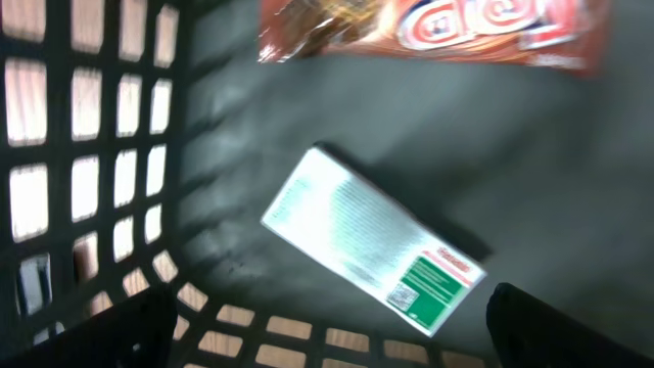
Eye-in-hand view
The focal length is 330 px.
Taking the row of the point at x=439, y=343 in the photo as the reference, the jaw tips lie above it.
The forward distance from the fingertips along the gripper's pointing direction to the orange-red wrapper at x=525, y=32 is 10 cm.
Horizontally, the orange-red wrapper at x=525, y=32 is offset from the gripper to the right.
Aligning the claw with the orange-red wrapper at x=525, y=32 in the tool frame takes 10 cm right and 7 cm up.
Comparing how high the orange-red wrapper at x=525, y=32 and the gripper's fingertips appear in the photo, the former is higher.
